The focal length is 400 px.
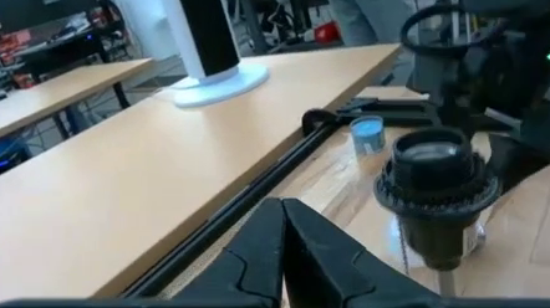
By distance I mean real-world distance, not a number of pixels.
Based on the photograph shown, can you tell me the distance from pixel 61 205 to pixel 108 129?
423 millimetres

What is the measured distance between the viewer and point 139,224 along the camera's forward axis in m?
0.615

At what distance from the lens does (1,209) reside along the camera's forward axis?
81.0 cm

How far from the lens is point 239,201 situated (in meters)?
0.587

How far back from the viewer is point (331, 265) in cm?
6.9

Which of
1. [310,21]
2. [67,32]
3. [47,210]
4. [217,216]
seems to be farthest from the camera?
[310,21]

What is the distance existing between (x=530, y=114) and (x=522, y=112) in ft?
0.076

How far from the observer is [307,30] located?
310.6cm

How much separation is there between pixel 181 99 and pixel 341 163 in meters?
0.640

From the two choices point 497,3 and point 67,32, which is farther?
point 67,32

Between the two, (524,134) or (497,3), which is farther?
(524,134)

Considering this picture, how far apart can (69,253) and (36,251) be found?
74 millimetres

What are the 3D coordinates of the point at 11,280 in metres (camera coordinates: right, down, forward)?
(-0.384, 0.184, 0.559)

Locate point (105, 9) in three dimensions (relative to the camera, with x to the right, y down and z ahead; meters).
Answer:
(-1.069, -0.911, 2.429)

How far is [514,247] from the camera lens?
0.408 m

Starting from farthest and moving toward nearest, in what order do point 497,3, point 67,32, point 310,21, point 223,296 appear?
1. point 310,21
2. point 67,32
3. point 497,3
4. point 223,296

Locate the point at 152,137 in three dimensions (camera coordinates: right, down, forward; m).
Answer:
(-0.302, -0.041, 0.968)

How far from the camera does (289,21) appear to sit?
10.739ft

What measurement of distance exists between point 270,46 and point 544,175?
115.36 inches

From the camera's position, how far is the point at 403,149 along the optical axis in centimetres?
19.5

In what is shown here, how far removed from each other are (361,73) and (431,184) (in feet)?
2.736

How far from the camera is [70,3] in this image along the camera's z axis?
237.6 centimetres

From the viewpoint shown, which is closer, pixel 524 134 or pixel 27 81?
pixel 524 134
